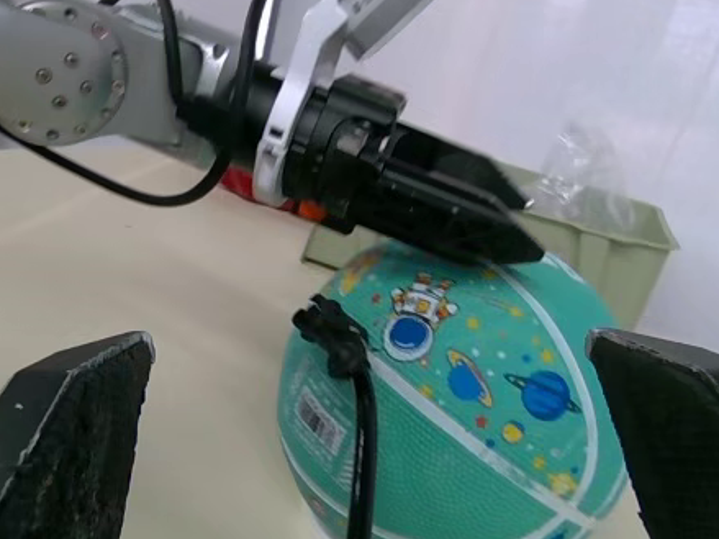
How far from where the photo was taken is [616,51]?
0.80 metres

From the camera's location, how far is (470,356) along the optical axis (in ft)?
0.85

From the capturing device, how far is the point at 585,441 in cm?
25.8

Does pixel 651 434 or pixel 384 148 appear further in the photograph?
pixel 384 148

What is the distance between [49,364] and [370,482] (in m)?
0.15

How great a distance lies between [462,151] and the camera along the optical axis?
0.985 feet

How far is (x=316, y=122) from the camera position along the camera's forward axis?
0.26 meters

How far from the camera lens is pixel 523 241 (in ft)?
0.88

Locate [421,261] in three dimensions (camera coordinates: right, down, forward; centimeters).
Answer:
(2.6, -0.3, 28.4)

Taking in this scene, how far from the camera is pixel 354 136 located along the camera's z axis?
0.849 ft

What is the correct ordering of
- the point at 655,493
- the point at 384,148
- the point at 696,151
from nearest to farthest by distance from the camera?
the point at 655,493 → the point at 384,148 → the point at 696,151

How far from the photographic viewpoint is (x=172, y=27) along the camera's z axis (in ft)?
0.85

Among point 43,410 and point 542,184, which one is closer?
point 43,410

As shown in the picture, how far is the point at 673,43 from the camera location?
0.77 metres

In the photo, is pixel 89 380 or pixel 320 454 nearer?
pixel 89 380

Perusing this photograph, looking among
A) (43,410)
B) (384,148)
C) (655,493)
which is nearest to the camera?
(43,410)

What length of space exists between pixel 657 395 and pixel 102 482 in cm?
7.2

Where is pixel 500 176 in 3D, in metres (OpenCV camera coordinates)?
(0.064, -0.043, 0.305)

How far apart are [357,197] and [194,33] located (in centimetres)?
9.9

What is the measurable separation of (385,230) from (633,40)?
0.66m

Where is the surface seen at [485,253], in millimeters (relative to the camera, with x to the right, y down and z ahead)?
(51, -7, 270)

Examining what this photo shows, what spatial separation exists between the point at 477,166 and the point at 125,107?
157mm

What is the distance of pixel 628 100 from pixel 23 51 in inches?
29.01
